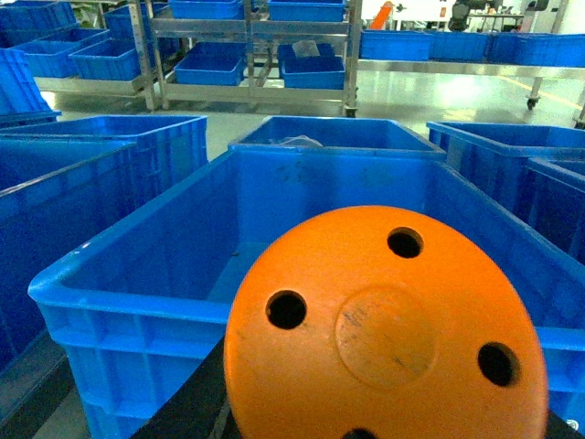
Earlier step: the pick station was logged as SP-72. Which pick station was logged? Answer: The pick station logged was SP-72.
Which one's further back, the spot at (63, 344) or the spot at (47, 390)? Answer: the spot at (47, 390)
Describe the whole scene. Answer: Several blue plastic bins sit close together, with a large empty-looking one in the middle. A rounded orange part with dark holes fills the lower right foreground. Behind them, metal racks hold more blue bins.
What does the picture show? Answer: A wrist-camera view of storage containers in a work area, with part of the gripper in the foreground.
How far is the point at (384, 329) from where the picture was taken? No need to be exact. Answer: about 7 cm
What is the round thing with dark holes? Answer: An orange suction-style gripper part
